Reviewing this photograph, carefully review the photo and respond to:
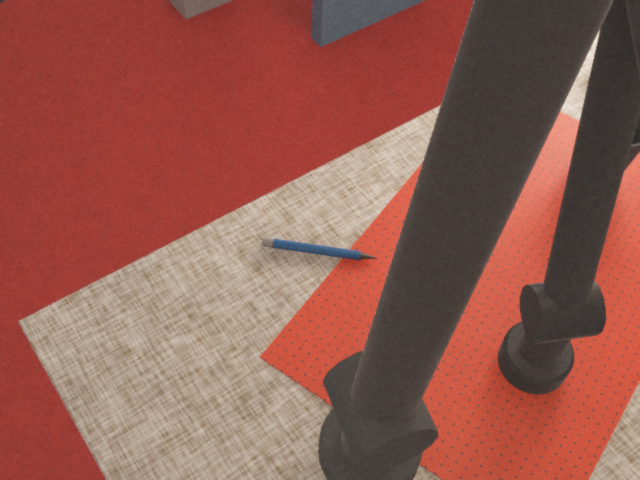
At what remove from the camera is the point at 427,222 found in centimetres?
50.0

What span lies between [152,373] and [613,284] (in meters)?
0.546

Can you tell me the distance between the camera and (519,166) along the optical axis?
1.467ft

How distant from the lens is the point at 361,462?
72.1 cm

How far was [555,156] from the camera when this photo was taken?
1094mm

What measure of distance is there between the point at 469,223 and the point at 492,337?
1.571ft

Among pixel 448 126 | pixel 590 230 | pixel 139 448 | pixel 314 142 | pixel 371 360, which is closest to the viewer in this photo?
pixel 448 126

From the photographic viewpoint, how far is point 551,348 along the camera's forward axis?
0.839m

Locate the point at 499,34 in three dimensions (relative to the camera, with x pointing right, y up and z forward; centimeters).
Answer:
(8.3, 9.5, 38.2)

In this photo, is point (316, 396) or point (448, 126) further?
point (316, 396)

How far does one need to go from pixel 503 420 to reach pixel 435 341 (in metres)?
0.322

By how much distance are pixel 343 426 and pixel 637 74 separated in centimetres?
38.4

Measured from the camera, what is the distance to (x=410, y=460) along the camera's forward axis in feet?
2.663

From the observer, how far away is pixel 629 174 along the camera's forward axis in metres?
1.081

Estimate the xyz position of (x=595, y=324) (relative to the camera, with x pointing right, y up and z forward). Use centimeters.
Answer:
(26.6, -8.2, 79.6)

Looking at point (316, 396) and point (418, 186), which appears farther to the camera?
point (316, 396)

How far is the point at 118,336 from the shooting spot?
918 mm

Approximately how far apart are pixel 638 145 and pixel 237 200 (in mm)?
1371

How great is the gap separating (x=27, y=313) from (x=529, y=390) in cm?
144.4

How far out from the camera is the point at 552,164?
1.086 metres

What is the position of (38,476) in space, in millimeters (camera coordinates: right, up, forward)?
(-603, -507, 1765)

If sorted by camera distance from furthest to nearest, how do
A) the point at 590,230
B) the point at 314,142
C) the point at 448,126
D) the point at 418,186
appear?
the point at 314,142 > the point at 590,230 > the point at 418,186 > the point at 448,126

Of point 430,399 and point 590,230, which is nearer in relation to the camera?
point 590,230
